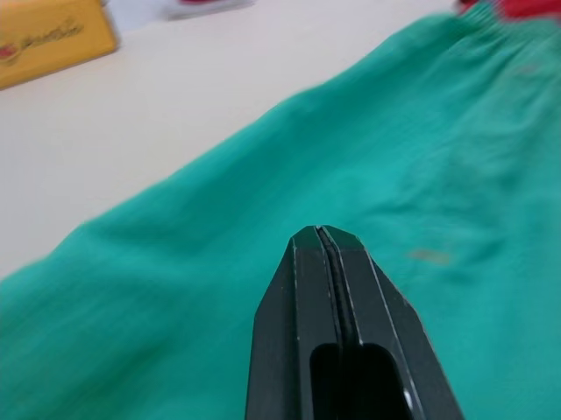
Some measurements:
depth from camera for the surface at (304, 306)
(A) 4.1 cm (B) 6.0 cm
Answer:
B
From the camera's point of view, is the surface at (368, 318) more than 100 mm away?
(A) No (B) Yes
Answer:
A
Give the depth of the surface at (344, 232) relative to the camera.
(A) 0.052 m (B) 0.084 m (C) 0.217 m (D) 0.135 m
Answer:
B
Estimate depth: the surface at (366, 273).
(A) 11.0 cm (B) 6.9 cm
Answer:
B
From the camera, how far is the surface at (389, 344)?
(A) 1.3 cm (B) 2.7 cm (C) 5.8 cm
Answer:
C
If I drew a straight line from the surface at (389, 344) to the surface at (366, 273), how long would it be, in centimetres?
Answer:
1.5 cm
